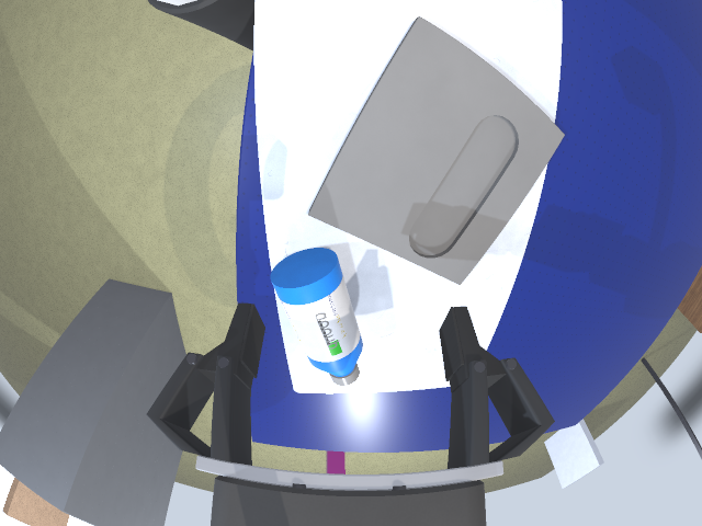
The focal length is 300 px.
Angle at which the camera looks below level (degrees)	58°
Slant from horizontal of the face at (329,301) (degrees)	36°
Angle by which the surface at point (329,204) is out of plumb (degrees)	90°
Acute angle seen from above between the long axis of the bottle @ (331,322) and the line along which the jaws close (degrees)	77°
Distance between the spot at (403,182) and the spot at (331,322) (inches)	5 in
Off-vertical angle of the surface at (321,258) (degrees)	0°
